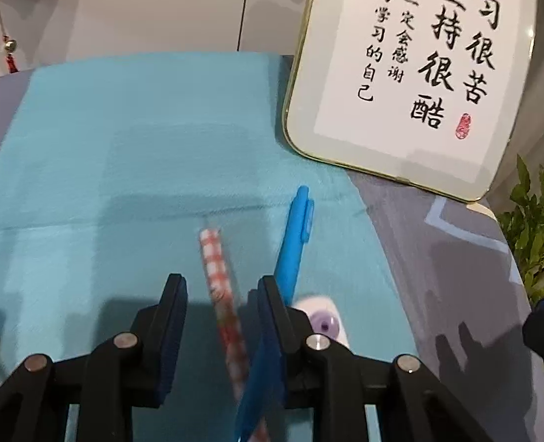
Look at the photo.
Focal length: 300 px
* **the spot at pixel 483,142 depth estimate:** 19.3 centimeters
* **the white correction tape at 324,320 depth estimate:** 13.1 centimeters
* **the blue pen at 294,241 depth estimate:** 15.8 centimeters
* **the table at 77,182 depth estimate:** 15.2 centimeters
* **the red-checked pen at 225,296 depth estimate:** 13.6 centimeters
